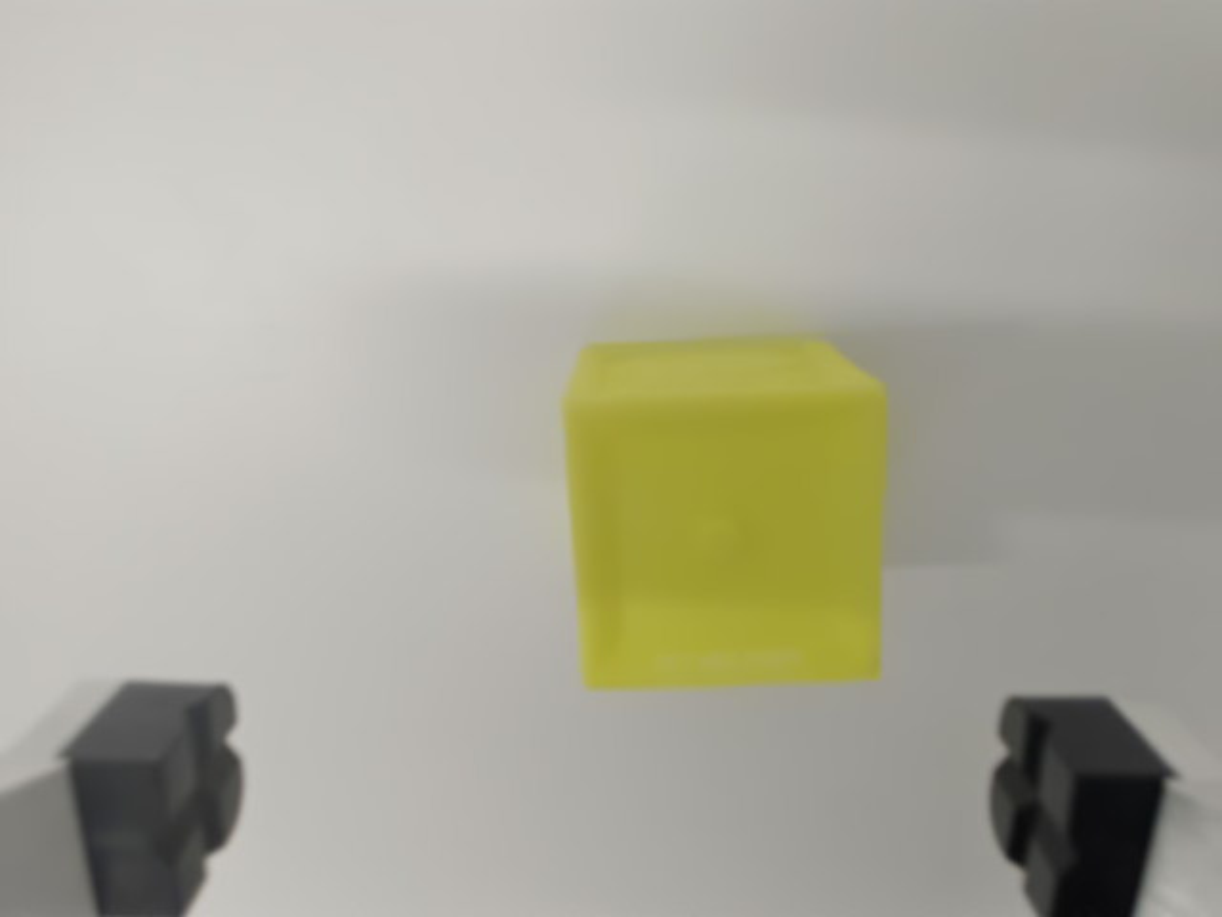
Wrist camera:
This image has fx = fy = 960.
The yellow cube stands 5 cm high.
